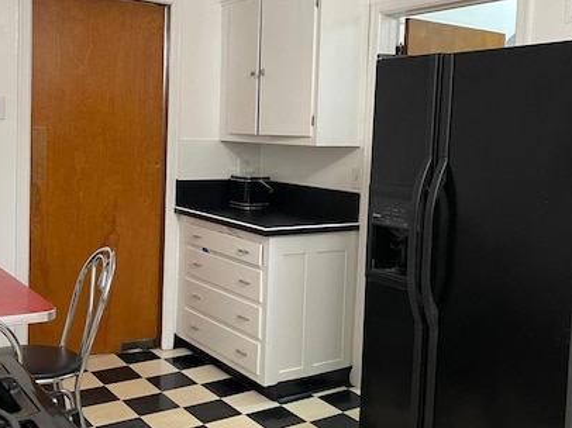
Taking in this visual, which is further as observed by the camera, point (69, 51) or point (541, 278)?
point (69, 51)

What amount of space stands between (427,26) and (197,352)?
89.0 inches

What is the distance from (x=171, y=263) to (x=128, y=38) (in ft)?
4.43

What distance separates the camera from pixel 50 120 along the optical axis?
3.56 metres

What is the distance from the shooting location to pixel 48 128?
11.7 ft

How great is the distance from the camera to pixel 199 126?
4083 millimetres

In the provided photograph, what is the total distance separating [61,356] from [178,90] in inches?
75.0

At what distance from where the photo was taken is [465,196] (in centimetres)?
213

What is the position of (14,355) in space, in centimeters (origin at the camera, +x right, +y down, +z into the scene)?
(-91, 48, 226)

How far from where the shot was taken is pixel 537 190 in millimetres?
1934

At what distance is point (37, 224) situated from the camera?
3588 millimetres

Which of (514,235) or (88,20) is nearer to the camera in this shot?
(514,235)

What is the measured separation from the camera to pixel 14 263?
3.48 meters

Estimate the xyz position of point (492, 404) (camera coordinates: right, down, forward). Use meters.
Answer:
(0.61, 0.57, 2.08)

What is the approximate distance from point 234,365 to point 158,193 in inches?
44.1

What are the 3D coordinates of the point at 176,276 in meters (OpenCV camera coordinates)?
(-0.66, 0.38, 4.09)

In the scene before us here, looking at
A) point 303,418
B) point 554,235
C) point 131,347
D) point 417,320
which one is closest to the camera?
point 554,235

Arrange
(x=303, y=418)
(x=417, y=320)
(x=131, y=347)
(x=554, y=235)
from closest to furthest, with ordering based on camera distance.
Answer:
1. (x=554, y=235)
2. (x=417, y=320)
3. (x=303, y=418)
4. (x=131, y=347)

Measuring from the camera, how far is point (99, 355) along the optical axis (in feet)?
12.9

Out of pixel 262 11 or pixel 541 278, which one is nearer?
pixel 541 278

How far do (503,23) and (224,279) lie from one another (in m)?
2.27

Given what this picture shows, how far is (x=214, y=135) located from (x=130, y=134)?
550 millimetres

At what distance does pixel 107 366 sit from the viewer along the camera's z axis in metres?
3.77
